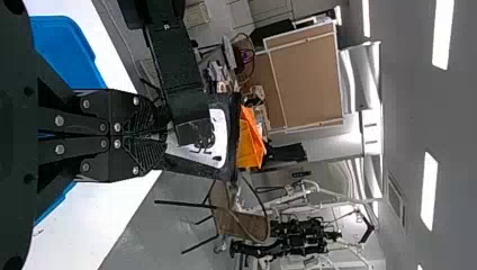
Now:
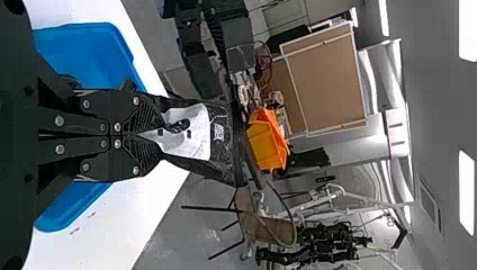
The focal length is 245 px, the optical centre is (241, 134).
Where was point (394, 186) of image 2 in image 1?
[365, 182]
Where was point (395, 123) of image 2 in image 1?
[370, 123]
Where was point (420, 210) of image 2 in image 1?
[387, 206]
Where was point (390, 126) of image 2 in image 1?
[366, 126]
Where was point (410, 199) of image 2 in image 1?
[379, 195]
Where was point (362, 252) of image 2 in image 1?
[332, 245]
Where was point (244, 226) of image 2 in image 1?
[218, 222]
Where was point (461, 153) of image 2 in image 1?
[427, 155]
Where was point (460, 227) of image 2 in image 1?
[421, 223]
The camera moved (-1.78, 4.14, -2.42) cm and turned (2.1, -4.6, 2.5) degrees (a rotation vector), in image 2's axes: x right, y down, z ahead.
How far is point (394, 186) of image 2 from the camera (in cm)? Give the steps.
In image 1: (365, 182)
Lens distortion: small
Corrected for the turn = (365, 182) rotated by (-2.1, 4.6, -2.5) degrees = (394, 188)
Disparity in y = 188 - 186 = 2 px, too small to triangulate
Depth by eye ≈ 471.6 cm
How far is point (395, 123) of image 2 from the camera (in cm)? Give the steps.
In image 1: (370, 123)
Lens distortion: small
Corrected for the turn = (370, 123) rotated by (-2.1, 4.6, -2.5) degrees = (396, 125)
Disparity in y = 125 - 123 = 2 px, too small to triangulate
Depth by eye ≈ 406.3 cm
